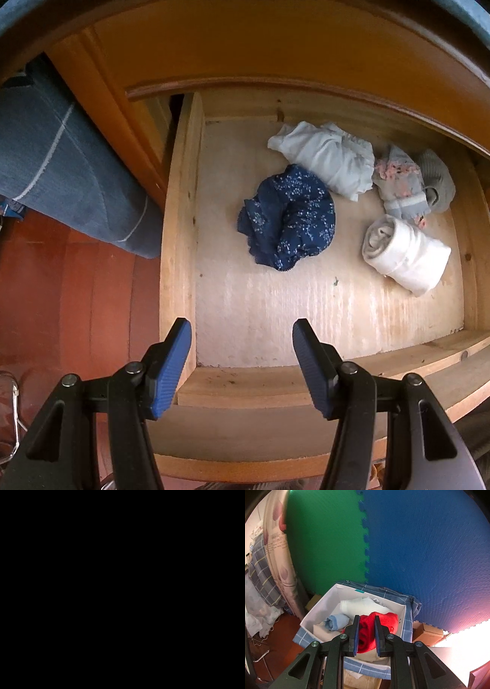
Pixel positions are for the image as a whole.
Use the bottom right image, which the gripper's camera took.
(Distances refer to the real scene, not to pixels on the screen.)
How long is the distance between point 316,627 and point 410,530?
0.423 m

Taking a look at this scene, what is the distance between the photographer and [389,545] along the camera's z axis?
0.324m

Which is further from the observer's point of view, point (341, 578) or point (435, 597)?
point (341, 578)

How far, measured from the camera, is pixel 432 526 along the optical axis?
0.197 metres

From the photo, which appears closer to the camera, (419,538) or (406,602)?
(419,538)

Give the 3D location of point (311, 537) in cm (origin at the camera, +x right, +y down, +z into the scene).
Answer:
(-32.2, -32.7, 40.8)

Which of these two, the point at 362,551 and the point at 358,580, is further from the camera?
the point at 358,580

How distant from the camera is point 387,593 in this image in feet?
1.619

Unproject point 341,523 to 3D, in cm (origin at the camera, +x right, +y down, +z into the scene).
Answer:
(-11.1, -30.3, 31.4)

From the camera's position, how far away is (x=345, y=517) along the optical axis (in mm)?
285

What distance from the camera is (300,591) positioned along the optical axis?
0.652 metres

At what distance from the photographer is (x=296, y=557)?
0.550 metres

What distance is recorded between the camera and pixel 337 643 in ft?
0.219

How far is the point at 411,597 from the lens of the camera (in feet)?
1.522

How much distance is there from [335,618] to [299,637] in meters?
0.191

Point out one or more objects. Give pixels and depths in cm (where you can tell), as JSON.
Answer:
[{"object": "light blue roll", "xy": [335, 621], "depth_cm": 26.5}, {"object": "white box", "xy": [317, 610], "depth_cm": 28.0}, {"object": "red cloth", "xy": [388, 619]}]

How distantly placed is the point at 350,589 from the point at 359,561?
0.566 ft
